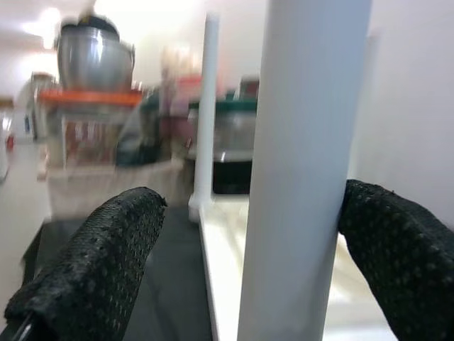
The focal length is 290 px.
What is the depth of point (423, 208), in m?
0.070
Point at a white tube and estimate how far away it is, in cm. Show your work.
Position in the image: (201, 198)
Endpoints: (198, 219), (217, 15)
Size in the image = sqrt((217 - 198)**2 + (219 - 15)**2) = 205 px
Actual size ~ 41.4 cm
Depth = focal length * actual size / size in the image = 290 * 41.4 / 205 = 58.6 cm
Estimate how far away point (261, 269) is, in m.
0.096
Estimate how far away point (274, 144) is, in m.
0.089
